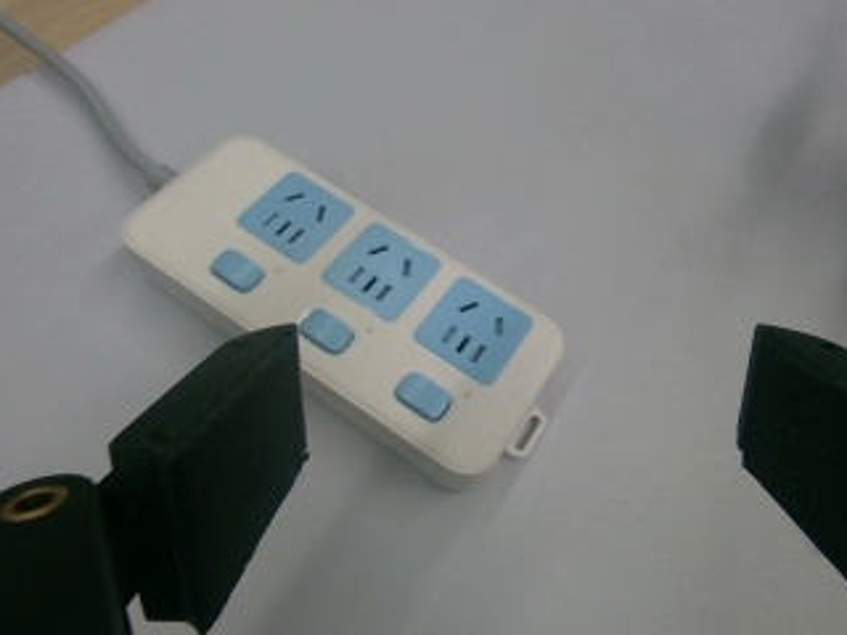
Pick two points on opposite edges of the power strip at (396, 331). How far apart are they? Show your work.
Real size ≈ 17.5 cm
Opposite edges: (179, 180), (539, 432)
Size in pixels = √((539 − 179)² + (432 − 180)²) = 439 px
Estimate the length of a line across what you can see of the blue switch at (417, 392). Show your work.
Real size ≈ 1.9 cm
Opposite edges: (400, 381), (447, 412)
Size in pixels = √((447 − 400)² + (412 − 381)²) = 56 px
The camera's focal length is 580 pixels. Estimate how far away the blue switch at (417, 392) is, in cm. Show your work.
Distance = focal length × real size ÷ size in pixels = 580 × 1.9 ÷ 56 = 19.7 cm
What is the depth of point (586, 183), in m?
0.297
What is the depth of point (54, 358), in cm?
21.7
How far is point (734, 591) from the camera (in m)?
0.212
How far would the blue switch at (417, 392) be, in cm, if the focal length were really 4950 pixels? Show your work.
Distance = focal length × real size ÷ size in pixels = 4950 × 1.9 ÷ 56 = 167.9 cm
